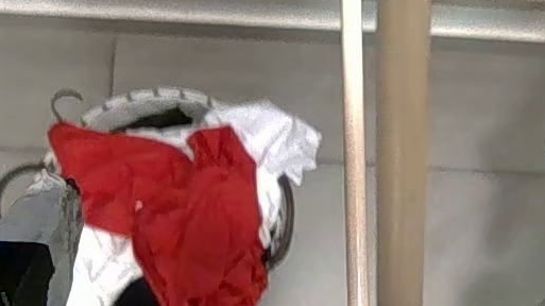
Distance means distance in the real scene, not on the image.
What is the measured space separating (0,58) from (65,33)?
5.22 inches

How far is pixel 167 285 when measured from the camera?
0.914 metres

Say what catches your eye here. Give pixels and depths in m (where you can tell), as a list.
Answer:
- hanger [395, 213]
- garment [177, 227]: 0.903 m
- basket [138, 105]: 1.006 m

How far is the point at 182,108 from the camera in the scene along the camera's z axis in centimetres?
101.2

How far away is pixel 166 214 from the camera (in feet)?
2.984

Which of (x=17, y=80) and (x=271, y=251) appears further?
(x=17, y=80)

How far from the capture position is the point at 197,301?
90.9cm

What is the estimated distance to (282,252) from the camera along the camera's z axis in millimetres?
926

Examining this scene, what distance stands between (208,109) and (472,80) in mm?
583

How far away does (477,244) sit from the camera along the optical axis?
127.9cm

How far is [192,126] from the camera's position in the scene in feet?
3.264

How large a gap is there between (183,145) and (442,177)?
55.1cm

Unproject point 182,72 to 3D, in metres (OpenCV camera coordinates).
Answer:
(-0.169, -0.148, 1.340)

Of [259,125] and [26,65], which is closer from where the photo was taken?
[259,125]

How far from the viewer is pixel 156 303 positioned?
3.361 ft

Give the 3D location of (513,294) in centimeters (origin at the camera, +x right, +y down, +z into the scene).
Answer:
(45.0, 26.4, 125.9)

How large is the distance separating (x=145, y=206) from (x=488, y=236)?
2.231ft

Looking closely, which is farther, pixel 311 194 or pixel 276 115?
pixel 311 194
